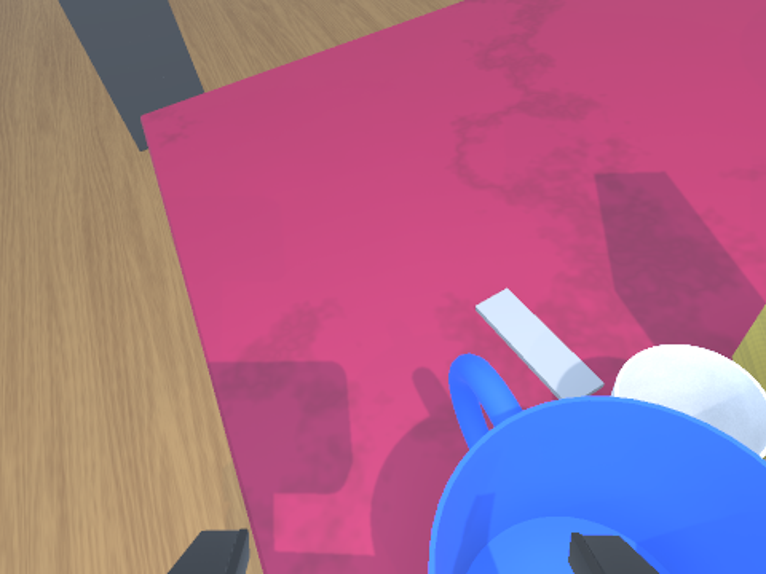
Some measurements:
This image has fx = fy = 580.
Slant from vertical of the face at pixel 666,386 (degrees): 1
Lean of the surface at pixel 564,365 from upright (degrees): 90
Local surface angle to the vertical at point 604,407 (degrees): 3
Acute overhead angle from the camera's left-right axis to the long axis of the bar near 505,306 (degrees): 59
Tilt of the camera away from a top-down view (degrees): 40
